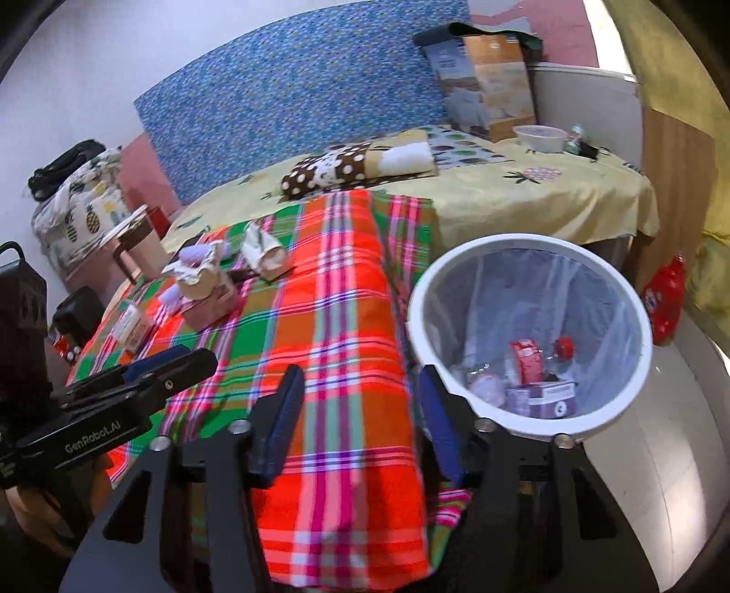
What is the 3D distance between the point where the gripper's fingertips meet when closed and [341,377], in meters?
0.09

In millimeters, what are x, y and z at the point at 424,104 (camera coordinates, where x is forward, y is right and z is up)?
(1177, 352, 1051)

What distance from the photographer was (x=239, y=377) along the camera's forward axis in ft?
0.77

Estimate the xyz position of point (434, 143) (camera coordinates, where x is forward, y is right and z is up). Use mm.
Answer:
(1019, 325, 676)

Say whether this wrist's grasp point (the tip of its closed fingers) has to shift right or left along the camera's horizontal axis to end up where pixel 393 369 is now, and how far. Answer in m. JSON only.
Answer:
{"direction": "right", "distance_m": 0.027}

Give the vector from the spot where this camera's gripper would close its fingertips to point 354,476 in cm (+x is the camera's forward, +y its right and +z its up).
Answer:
(2.2, -0.3, -7.1)

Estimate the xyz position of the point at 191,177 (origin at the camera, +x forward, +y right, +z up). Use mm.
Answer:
(1310, -964, 735)

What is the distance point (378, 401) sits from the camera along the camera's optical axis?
19.0 cm

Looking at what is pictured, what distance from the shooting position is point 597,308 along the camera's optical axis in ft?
0.77

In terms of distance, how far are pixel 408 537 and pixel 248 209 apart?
3.357 feet

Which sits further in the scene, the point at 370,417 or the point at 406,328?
the point at 406,328

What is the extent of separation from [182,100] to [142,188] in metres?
0.60

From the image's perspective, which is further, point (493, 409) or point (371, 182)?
point (371, 182)

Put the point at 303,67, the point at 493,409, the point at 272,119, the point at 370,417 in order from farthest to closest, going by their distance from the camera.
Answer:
the point at 272,119
the point at 303,67
the point at 370,417
the point at 493,409

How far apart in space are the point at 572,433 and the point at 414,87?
1.56m

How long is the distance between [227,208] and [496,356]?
43.15 inches

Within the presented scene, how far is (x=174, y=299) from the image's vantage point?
34.6cm

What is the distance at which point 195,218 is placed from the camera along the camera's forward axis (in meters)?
1.09

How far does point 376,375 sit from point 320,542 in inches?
5.01

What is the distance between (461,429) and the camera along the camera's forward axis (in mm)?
75

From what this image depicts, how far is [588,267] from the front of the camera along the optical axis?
235mm

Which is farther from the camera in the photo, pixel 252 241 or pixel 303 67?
pixel 303 67

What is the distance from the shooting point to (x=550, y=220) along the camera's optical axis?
0.55m

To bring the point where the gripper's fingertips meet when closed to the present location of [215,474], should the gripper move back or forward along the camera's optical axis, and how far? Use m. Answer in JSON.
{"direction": "back", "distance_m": 0.074}

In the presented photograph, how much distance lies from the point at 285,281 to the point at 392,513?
0.27 meters

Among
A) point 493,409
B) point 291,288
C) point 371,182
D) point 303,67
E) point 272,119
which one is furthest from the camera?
point 272,119

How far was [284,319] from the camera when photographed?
0.919ft
